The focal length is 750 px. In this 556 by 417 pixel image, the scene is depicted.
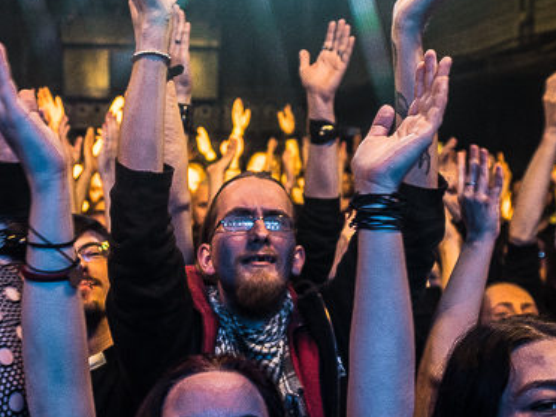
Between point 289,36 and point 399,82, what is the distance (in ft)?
33.2

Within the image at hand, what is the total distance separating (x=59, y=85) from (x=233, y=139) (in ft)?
23.5

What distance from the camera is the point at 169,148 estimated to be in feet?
7.17

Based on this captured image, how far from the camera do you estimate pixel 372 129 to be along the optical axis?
1.38 m

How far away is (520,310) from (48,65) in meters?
9.93

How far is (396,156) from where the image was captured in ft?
4.28

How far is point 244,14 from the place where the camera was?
11.8 m

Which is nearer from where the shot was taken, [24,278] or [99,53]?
[24,278]

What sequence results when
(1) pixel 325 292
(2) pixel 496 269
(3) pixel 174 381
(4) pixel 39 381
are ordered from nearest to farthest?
(4) pixel 39 381, (3) pixel 174 381, (1) pixel 325 292, (2) pixel 496 269

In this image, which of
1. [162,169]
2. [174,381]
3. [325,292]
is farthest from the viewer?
[325,292]

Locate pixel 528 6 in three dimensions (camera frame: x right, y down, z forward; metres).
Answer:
(2.03, -1.65, 6.38)

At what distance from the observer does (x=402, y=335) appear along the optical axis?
1.23 meters

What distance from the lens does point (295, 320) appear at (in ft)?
6.74

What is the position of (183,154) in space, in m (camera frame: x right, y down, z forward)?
(-0.29, -0.17, 2.29)

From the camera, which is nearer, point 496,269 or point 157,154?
point 157,154

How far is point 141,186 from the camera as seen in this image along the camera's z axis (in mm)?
1667

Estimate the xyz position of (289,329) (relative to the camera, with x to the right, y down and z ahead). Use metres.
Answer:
(0.03, 0.32, 2.03)

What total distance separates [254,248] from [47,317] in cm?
101

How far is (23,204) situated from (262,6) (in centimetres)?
1039

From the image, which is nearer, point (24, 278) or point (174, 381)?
point (24, 278)

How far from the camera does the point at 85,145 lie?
436cm

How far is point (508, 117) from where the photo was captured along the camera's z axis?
7.12 metres

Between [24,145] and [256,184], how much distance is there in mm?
1157
